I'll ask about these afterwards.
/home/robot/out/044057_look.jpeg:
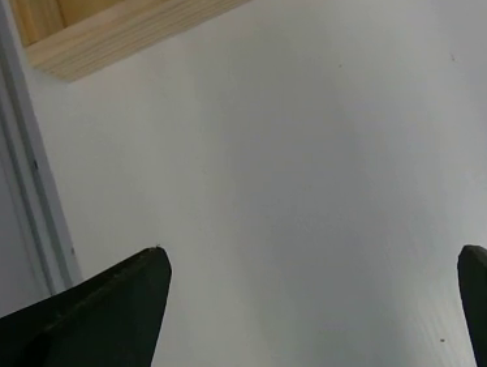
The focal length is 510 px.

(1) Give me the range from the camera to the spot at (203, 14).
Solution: about 42.5cm
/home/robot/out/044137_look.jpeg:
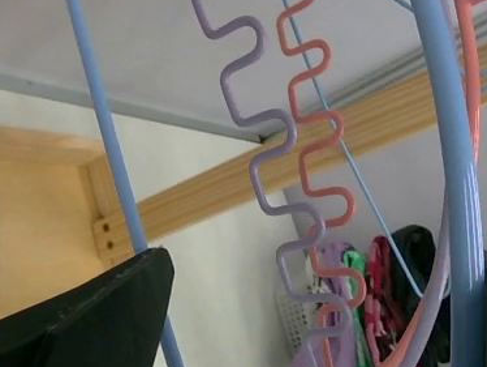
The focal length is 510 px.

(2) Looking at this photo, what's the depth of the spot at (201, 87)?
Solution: about 85.3cm
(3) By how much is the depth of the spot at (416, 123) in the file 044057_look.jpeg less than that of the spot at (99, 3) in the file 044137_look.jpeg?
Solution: 21.8cm
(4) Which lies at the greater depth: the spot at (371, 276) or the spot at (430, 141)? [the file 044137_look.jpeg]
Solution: the spot at (430, 141)
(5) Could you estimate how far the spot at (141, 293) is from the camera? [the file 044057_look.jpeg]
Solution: about 13.1cm
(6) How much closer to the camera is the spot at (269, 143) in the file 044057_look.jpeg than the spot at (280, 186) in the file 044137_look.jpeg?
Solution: 9.6cm
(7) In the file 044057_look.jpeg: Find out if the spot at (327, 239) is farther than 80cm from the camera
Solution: no
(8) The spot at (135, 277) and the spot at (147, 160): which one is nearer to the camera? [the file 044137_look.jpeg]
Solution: the spot at (135, 277)
